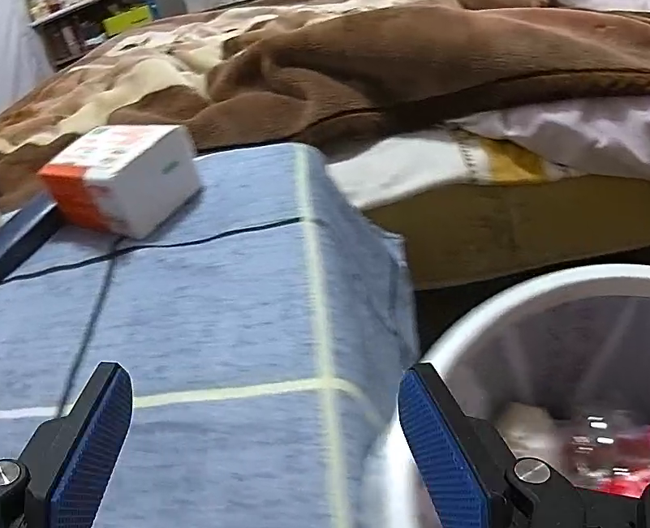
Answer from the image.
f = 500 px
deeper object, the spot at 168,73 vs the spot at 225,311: The spot at 168,73
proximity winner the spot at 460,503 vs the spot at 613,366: The spot at 460,503
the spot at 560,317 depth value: 27 cm
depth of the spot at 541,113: 57 cm
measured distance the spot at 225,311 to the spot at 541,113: 48 cm
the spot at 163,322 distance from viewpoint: 31 cm
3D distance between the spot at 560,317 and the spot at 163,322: 25 cm
